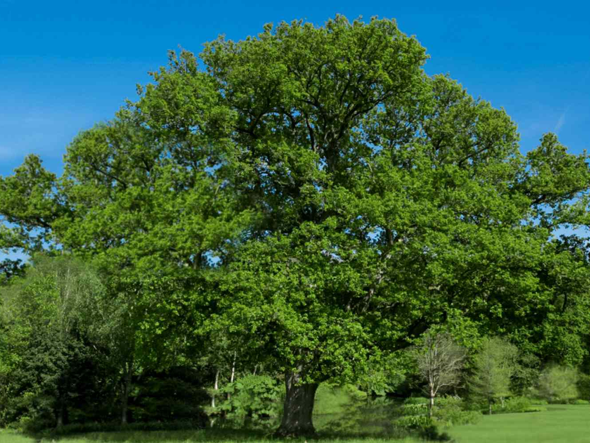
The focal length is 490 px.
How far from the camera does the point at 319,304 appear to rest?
65.2 feet

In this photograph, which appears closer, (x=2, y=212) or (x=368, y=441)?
(x=368, y=441)

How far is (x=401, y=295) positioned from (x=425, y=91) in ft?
34.0

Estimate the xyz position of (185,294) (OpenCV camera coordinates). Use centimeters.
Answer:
(-482, 320, 2172)

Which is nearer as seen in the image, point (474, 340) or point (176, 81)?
point (474, 340)

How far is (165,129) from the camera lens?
80.3ft

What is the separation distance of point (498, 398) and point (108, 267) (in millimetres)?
44945

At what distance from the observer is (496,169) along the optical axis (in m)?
23.8

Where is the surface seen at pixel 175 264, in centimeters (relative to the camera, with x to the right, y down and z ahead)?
(-520, 186, 2143)

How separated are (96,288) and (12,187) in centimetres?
1759

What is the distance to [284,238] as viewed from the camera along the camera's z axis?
21.2m

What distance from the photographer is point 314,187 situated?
22753 mm

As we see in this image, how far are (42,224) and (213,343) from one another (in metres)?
27.1

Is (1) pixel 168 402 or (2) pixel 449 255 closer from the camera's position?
(2) pixel 449 255

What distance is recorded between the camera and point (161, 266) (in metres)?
21.1

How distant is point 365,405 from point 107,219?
3015 cm

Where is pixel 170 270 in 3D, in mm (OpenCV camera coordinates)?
(-5290, 2093, 21042)

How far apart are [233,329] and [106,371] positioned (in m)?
23.0

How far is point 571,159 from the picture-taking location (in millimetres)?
26236

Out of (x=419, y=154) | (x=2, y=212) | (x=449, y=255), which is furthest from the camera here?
(x=2, y=212)

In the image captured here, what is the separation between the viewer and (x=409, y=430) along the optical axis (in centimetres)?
2799

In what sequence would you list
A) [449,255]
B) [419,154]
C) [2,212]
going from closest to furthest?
[449,255]
[419,154]
[2,212]

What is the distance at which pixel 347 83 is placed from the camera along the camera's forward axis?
23.8 metres
